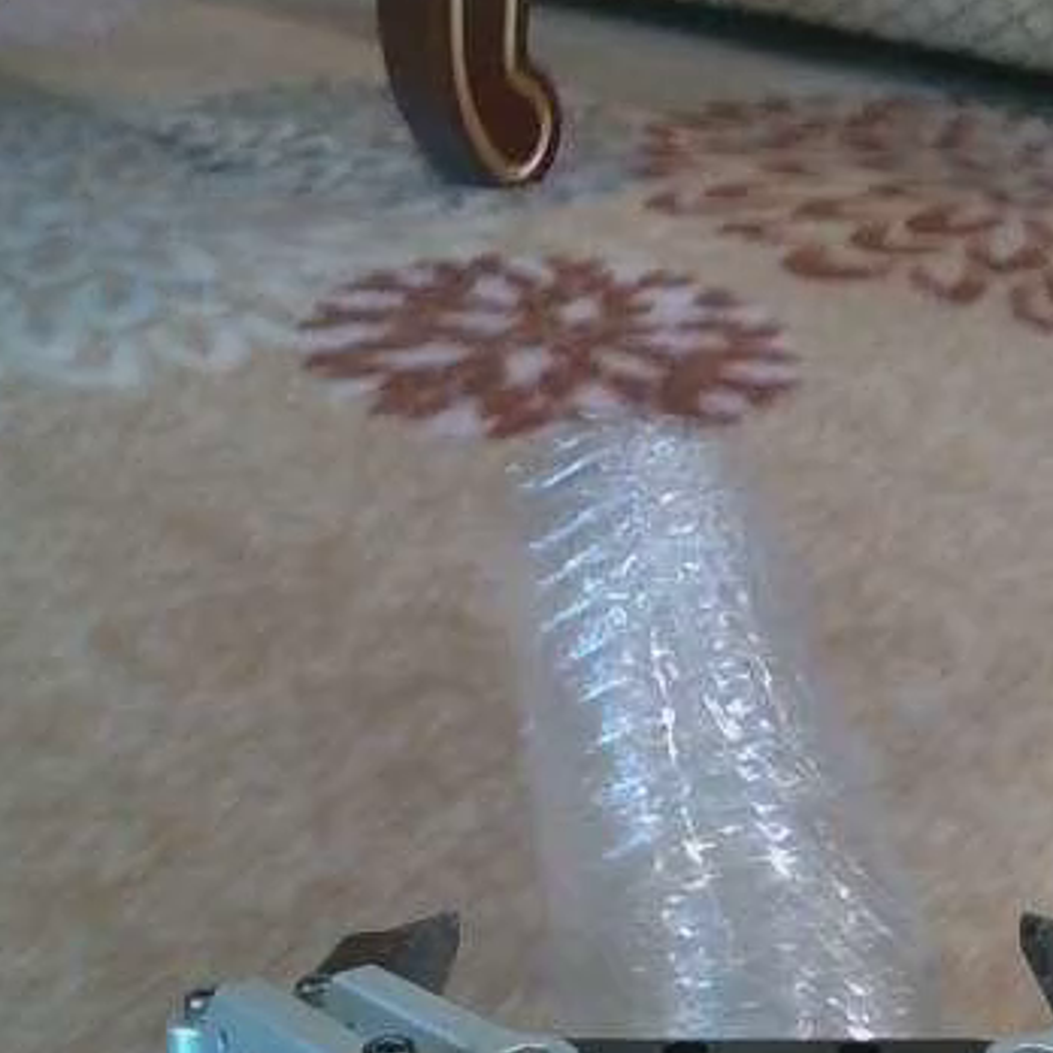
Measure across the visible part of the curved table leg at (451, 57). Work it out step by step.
Actual size ~ 7.9 cm
Endpoints: (389, 69), (526, 45)
Size in pixels = sqrt((526 - 389)**2 + (69 - 45)**2) = 139 px
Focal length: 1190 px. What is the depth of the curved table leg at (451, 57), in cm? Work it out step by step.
Depth = focal length * actual size / size in pixels = 1190 * 7.9 / 139 = 67.6 cm
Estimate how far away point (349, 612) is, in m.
0.35
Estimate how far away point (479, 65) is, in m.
0.66
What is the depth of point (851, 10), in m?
1.06
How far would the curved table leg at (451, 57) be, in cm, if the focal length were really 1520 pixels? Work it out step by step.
Depth = focal length * actual size / size in pixels = 1520 * 7.9 / 139 = 86.4 cm
